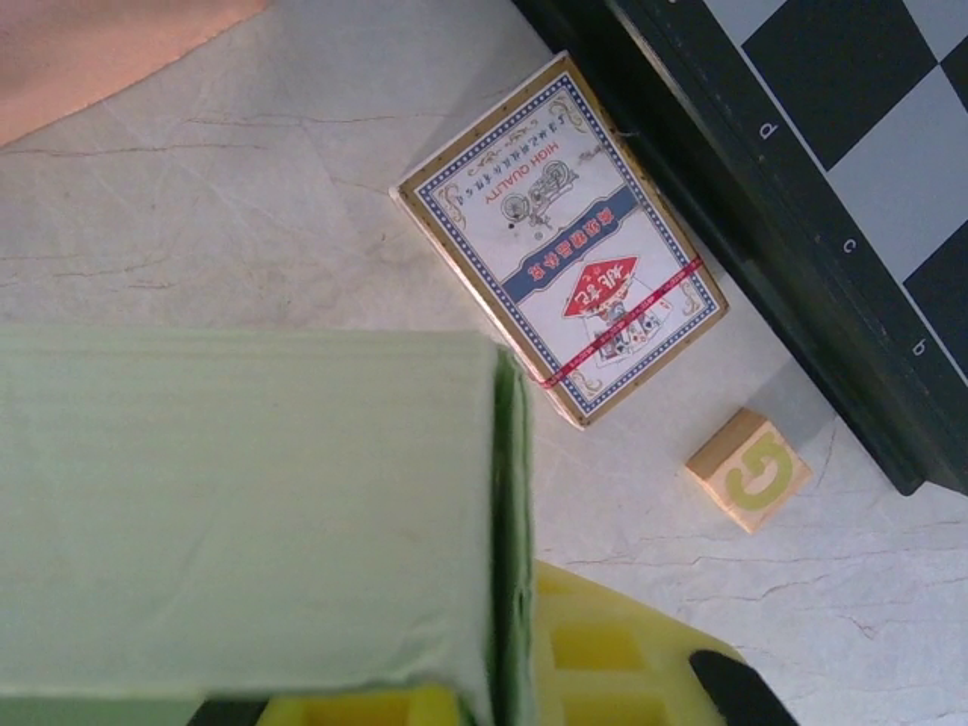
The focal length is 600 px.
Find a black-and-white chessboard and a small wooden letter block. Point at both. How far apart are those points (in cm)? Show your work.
Black-and-white chessboard: pixel (847, 167), depth ≈ 15.2 cm
Small wooden letter block: pixel (747, 471), depth ≈ 19.7 cm
Difference across the image ≈ 8.7 cm
Depth difference = 19.7 − 15.2 = 4.5 cm
Distance = √(difference across the image² + depth difference²) = √(8.7² + 4.5²) = 9.8 cm
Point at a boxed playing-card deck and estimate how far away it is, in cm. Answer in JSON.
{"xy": [563, 239], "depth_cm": 16.5}
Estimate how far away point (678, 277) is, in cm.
17.3
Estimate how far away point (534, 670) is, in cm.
6.0
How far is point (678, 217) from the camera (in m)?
0.189
